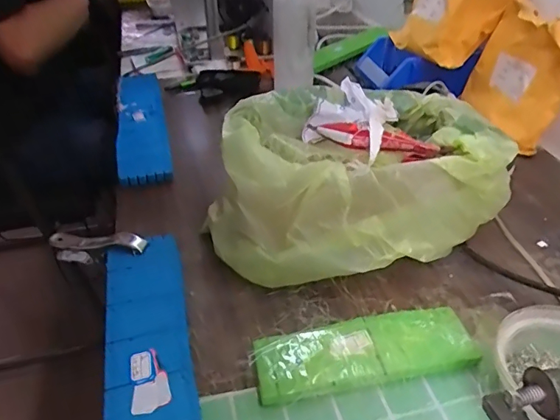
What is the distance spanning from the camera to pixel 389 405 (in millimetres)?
351

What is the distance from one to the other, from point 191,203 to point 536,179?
0.454 m

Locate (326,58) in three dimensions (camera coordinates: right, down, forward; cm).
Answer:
(8.8, -29.0, 88.6)

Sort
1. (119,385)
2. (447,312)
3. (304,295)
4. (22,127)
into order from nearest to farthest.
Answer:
(119,385) → (447,312) → (304,295) → (22,127)

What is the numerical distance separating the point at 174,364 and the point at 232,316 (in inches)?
2.81

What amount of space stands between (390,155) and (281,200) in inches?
4.85

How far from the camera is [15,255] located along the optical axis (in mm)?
1597

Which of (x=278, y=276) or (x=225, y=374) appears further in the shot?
(x=278, y=276)

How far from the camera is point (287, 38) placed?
2.202 feet

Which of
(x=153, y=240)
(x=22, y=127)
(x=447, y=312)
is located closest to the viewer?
(x=447, y=312)

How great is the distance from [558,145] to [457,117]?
24.6 cm

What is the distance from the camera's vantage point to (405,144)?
45.1cm

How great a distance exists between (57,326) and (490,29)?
173.9cm

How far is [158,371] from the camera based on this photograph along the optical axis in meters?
0.368

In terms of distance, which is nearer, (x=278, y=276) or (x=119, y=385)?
(x=119, y=385)

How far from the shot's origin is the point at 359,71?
32.62 inches

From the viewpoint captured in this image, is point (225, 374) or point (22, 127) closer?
point (225, 374)

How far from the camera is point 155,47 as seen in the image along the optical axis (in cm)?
107.1

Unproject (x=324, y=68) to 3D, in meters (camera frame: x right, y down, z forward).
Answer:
(0.085, -0.270, 0.883)

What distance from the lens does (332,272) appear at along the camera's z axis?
0.438 metres

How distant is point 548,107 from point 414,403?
0.452m

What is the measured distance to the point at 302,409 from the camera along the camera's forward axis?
1.144 ft

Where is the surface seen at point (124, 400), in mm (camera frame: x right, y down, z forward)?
(-117, 144, 349)
